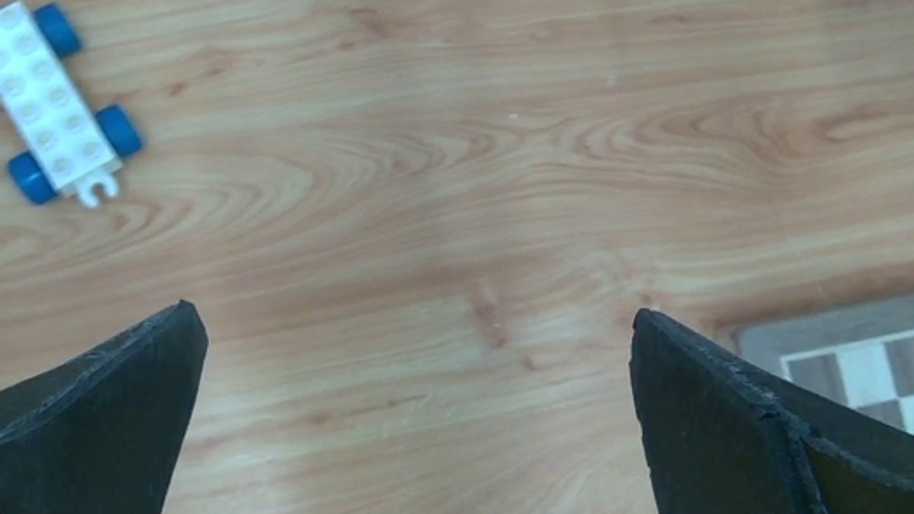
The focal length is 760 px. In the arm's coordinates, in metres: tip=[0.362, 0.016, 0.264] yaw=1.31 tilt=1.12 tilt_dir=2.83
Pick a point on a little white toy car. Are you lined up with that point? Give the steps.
Little white toy car: at (2, 65)
Where the gripper would land if lowered vertically: (363, 377)
Offset right in the image ≈ -0.183 m
Offset up in the image ≈ 0.147 m
Image right, in the arm's axes = (cos(yaw), sin(yaw)) = (cos(1.31), sin(1.31)) = (0.258, 0.966)
Image up, in the arm's axes = (-sin(yaw), cos(yaw)) = (-0.966, 0.258)
Move = offset right * image right + offset up * image up = -0.183 * (0.258, 0.966) + 0.147 * (-0.966, 0.258) = (-0.189, -0.139) m
New position = tip + move = (0.362, 0.016) + (-0.189, -0.139) = (0.173, -0.123) m
Distance to move = sqrt((-0.189)^2 + (-0.139)^2) = 0.235 m
Lined up (within 0.02 m)? 0.235 >= 0.02, so no
